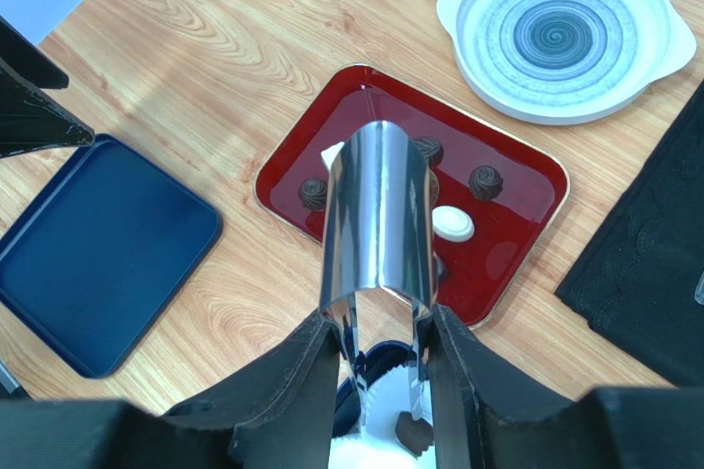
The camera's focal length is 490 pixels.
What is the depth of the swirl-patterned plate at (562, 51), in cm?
40.4
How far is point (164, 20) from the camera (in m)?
0.528
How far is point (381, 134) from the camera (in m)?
0.139
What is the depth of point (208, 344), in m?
0.417
